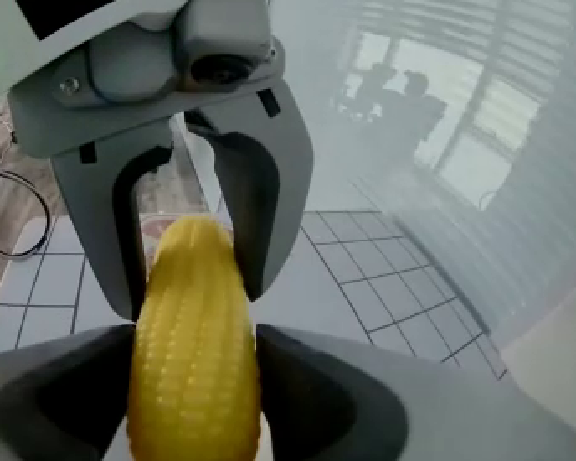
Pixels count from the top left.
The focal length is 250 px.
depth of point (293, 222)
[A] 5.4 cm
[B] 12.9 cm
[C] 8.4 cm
B

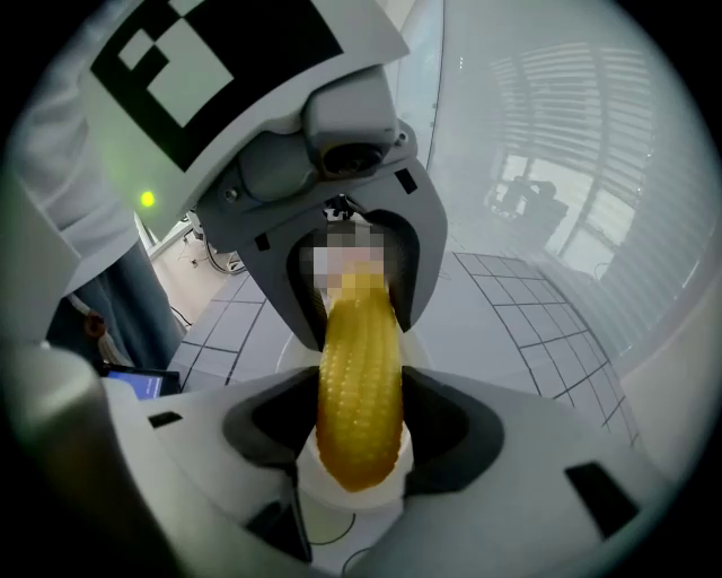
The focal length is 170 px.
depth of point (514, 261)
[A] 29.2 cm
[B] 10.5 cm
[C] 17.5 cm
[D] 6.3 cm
A

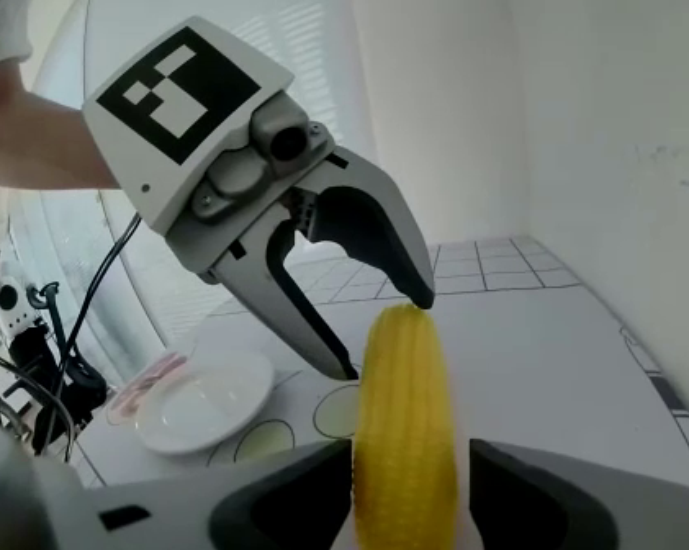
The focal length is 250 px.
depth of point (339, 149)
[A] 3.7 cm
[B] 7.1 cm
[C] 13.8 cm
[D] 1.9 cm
C

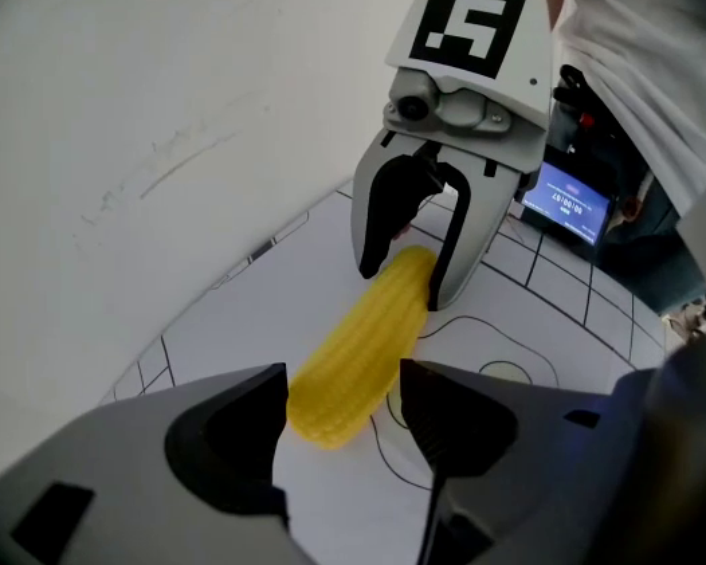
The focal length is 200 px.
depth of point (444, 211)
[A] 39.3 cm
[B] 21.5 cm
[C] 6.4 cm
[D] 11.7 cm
B

